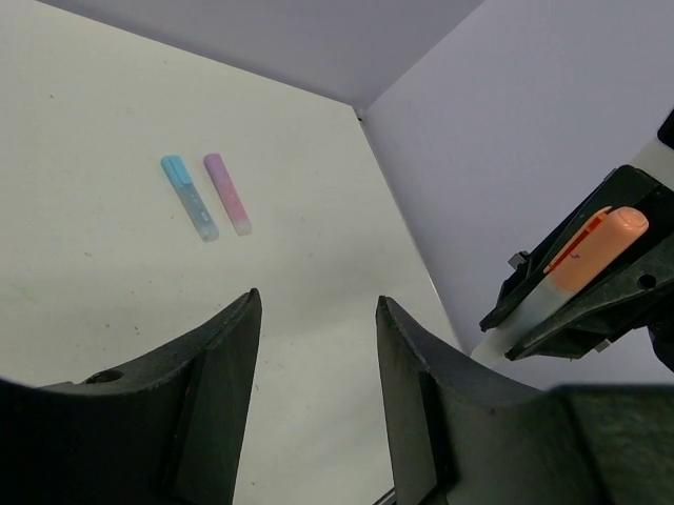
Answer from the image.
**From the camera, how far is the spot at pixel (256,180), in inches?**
24.2 inches.

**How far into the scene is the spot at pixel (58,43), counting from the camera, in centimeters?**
48.7 centimeters.

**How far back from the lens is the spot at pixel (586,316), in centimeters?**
20.9 centimeters.

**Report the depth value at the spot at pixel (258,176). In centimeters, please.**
62.3 centimeters.

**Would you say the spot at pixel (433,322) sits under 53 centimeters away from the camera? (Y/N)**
N.

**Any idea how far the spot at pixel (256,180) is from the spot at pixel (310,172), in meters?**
0.129 meters.

